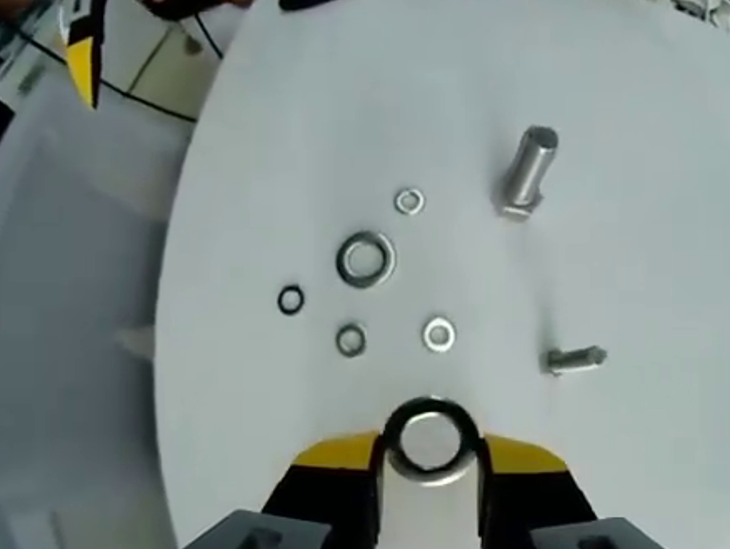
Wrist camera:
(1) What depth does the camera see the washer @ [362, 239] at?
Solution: I'd estimate 21.3 cm.
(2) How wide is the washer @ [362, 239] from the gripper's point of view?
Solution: About 3.6 cm, judging by the image.
